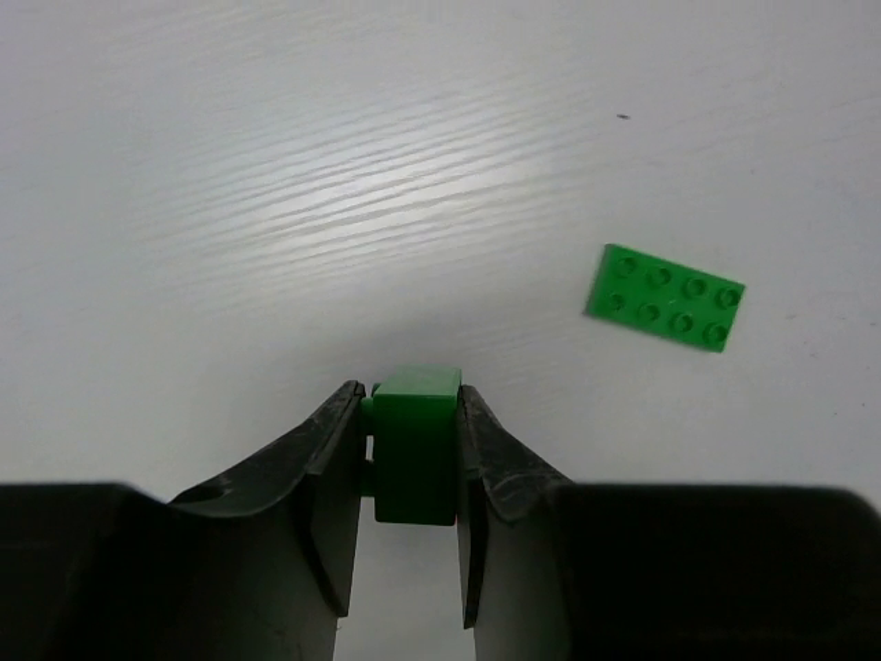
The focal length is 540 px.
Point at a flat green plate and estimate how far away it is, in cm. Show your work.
Position in the image: (668, 296)
Edge pixels: (653, 334), (675, 263)
Size in the image = sqrt((675 - 653)^2 + (334 - 263)^2) = 74 px
Physical size ≈ 3.0 cm
Distance = focal length * physical size / size in the image = 540 * 3.0 / 74 = 21.9 cm
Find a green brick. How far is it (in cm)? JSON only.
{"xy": [416, 441], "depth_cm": 12.5}
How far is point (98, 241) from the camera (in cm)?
21.7
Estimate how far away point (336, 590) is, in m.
0.10
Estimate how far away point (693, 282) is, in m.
0.22
